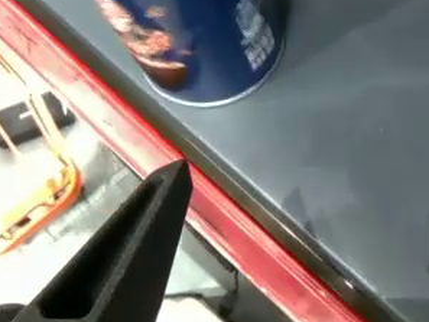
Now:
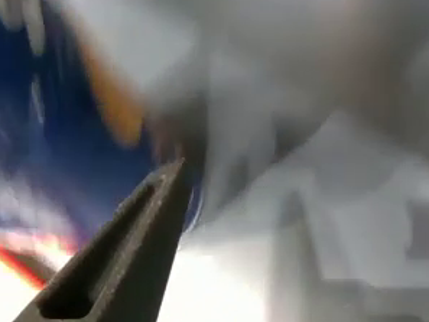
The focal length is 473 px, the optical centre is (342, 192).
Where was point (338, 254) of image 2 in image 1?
[378, 94]
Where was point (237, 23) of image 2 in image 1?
out of view
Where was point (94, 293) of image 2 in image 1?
on the gripper
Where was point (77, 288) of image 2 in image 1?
on the gripper
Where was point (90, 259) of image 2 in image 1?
on the gripper
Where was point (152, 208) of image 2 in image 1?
on the gripper
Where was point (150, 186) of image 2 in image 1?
on the gripper
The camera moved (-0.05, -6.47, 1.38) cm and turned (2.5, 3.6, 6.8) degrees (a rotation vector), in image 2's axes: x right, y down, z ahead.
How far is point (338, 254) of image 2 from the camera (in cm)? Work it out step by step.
Match in image 1: (378, 94)
Lens distortion: small
Corrected for the turn = (378, 94) rotated by (-2.5, -3.6, -6.8) degrees = (338, 114)
Shift in y = 114 - 254 = -140 px
Pixels from centre = 114 - 192 = -78 px
Depth = (focal length · move down - pixels from centre · move ahead) / shift = (473 · (-6.47) - (-78) · 1.38) / (-140) = (-3060.31 - (-107.64)) / (-140) = -2952.67 / (-140) = 21.1 cm
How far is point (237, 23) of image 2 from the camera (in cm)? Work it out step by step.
Match in image 1: out of view, so can't triangulate
Estimated depth ≈ 25.9 cm
